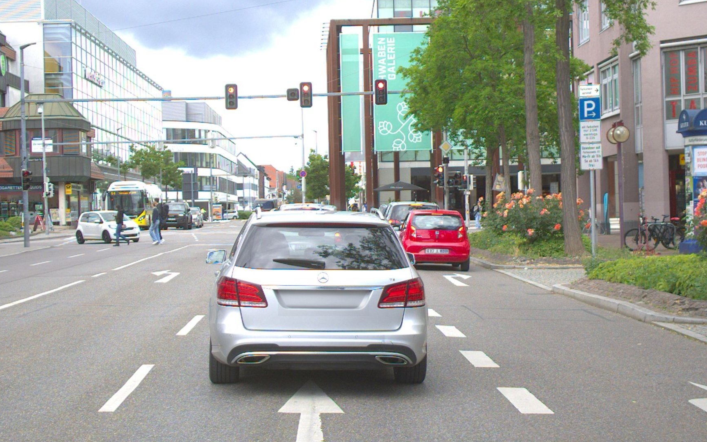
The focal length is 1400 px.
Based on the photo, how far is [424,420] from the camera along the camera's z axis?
10206 millimetres

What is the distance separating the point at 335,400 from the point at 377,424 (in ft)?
3.93

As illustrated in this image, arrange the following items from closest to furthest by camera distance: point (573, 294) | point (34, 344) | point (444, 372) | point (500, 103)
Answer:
point (444, 372), point (34, 344), point (573, 294), point (500, 103)

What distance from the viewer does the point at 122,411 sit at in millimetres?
10366

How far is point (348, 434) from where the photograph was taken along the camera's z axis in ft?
31.2

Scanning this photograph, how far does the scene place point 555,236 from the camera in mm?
37549

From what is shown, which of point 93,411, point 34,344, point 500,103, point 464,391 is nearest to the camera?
point 93,411

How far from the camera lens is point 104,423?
32.2 ft

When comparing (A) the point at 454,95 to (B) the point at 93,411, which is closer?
(B) the point at 93,411

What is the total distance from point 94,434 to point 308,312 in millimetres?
2159

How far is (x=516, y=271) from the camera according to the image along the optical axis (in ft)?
108

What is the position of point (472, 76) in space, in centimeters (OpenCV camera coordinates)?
(387, -465, 4567)

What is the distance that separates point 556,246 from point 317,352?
26.9 m

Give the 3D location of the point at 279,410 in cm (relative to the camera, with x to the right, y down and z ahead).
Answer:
(-55, 140, 1046)

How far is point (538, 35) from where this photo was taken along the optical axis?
1616 inches

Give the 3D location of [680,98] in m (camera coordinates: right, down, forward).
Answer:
(12.08, -4.51, 52.13)

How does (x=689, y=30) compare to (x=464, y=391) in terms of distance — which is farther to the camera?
(x=689, y=30)

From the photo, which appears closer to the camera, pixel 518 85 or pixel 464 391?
pixel 464 391

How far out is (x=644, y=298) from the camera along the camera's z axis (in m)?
21.0

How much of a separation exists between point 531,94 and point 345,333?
36.9 meters

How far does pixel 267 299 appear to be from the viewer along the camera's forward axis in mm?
10888

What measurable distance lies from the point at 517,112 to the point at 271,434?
1377 inches

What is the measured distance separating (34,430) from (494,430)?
3138 millimetres
